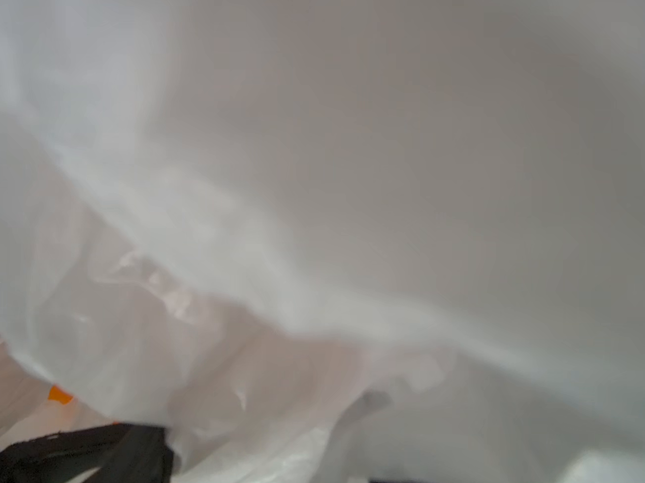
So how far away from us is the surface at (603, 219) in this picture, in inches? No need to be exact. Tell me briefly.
Maybe 5 inches.
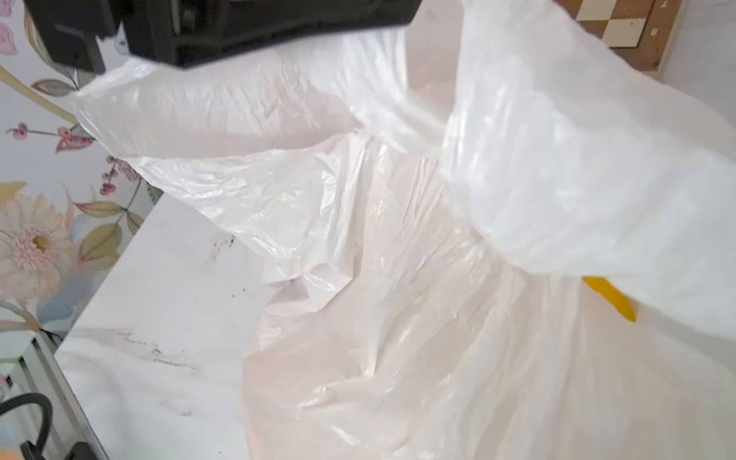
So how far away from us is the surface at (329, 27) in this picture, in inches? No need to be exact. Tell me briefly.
Maybe 6 inches.
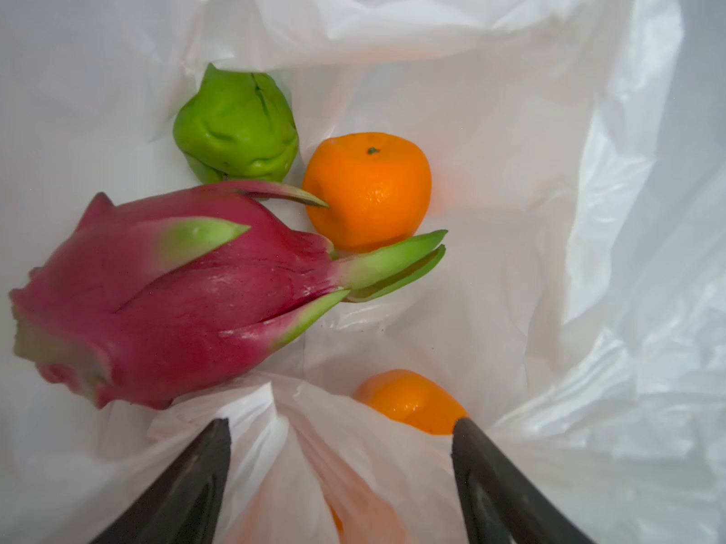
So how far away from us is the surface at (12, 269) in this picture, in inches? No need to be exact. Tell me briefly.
Maybe 6 inches.
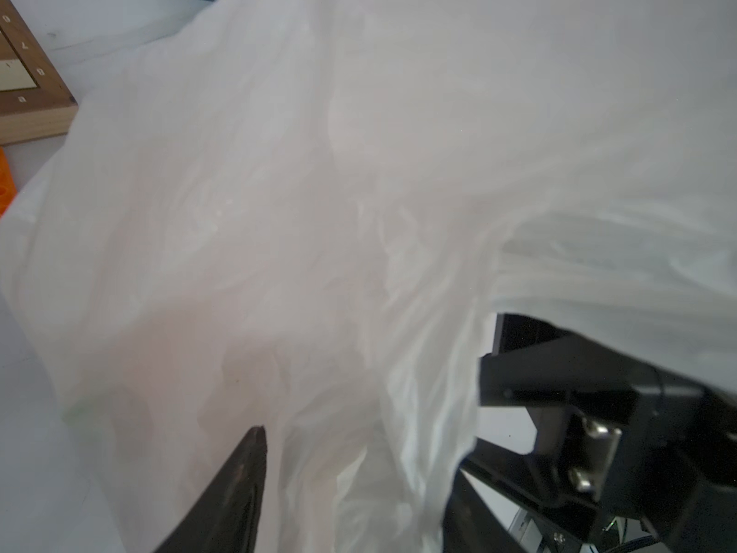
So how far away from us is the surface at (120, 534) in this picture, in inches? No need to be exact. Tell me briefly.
Maybe 7 inches.
